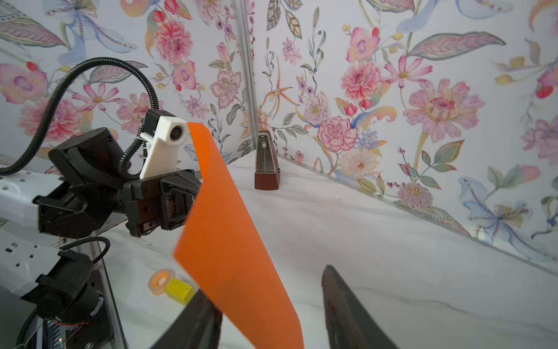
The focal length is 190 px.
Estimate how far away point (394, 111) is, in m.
0.567
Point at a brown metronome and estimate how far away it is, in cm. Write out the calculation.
Position in the image: (267, 163)
Edge pixels: (266, 190), (269, 131)
Span in the image = √((269 - 266)² + (190 - 131)²) = 59 px
Actual span ≈ 20.6 cm
Distance = focal length × actual span / span in the image = 190 × 20.6 / 59 = 66.3 cm
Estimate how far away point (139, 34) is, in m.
0.604
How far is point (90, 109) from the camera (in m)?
0.580
